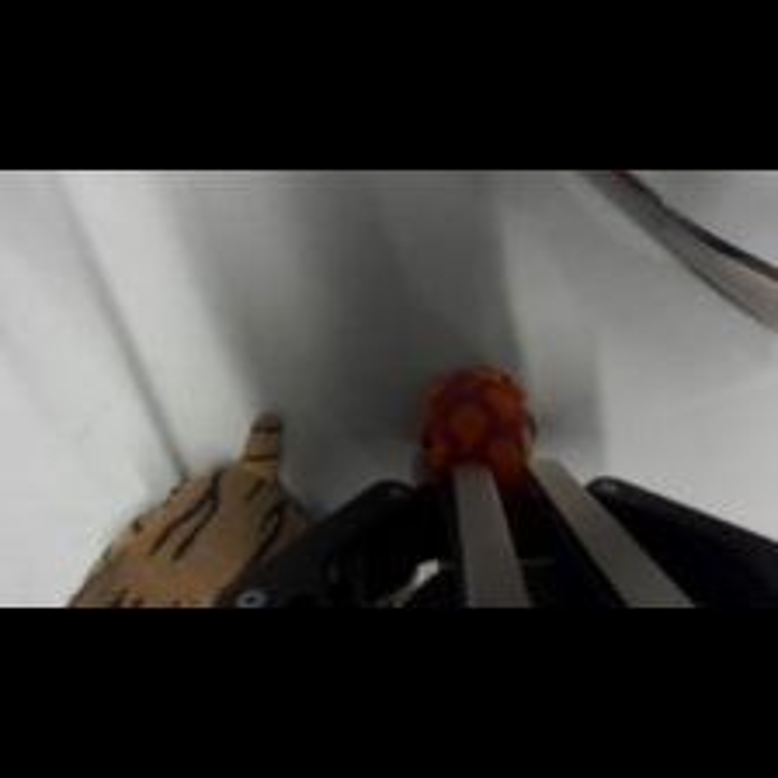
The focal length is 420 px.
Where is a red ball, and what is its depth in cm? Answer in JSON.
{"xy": [474, 418], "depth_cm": 12.4}
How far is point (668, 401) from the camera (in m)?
0.17
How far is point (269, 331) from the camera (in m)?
0.15
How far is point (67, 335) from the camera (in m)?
0.15
